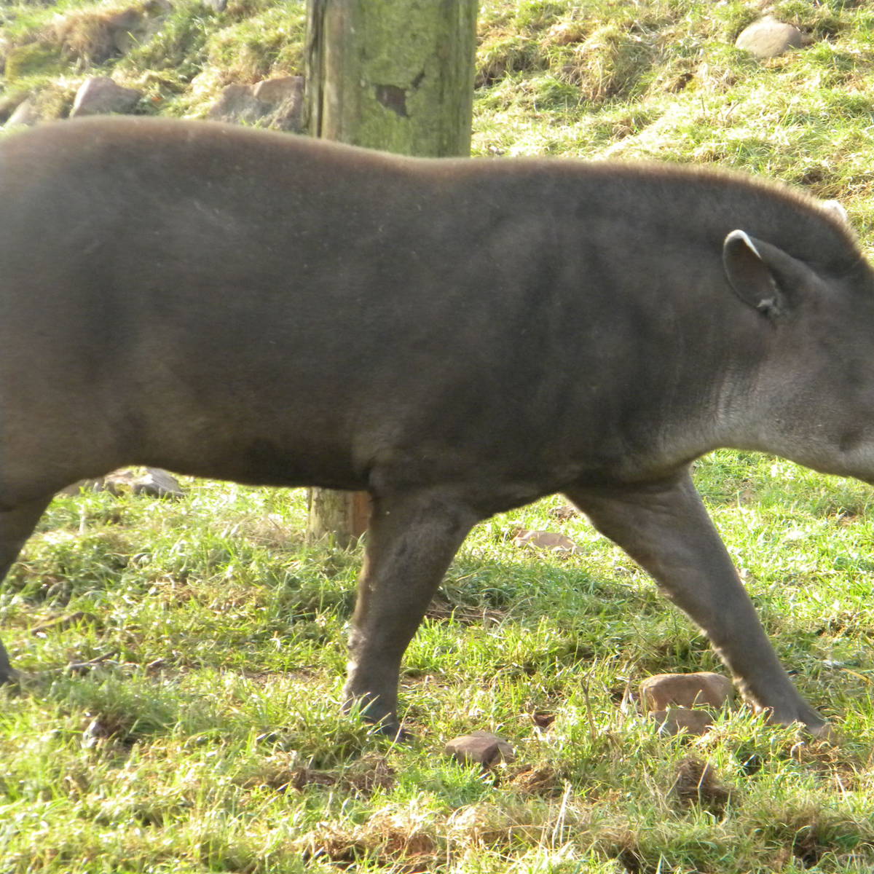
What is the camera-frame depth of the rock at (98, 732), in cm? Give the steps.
Edges: (106, 720), (88, 748)
Real size across the line of sight ≈ 5.0 cm
Size in pixels = √((106 − 88)² + (748 − 720)²) = 33 px
Focal length ≈ 4970 px
Depth = focal length × real size / size in pixels = 4970 × 5.0 / 33 = 753.0 cm
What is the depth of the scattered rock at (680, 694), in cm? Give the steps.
Edges: (639, 694), (734, 689)
Real size across the line of sight ≈ 14.4 cm
Size in pixels = √((734 − 639)² + (694 − 689)²) = 95 px
Depth = focal length × real size / size in pixels = 4970 × 14.4 / 95 = 753.3 cm
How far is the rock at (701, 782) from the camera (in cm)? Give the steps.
Edges: (674, 782), (731, 796)
Real size across the line of sight ≈ 8.2 cm
Size in pixels = √((731 − 674)² + (796 − 782)²) = 59 px
Depth = focal length × real size / size in pixels = 4970 × 8.2 / 59 = 690.7 cm
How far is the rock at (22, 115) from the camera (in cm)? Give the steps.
Edges: (5, 128), (32, 100)
Real size across the line of sight ≈ 9.8 cm
Size in pixels = √((32 − 5)² + (128 − 100)²) = 39 px
Depth = focal length × real size / size in pixels = 4970 × 9.8 / 39 = 1248.9 cm
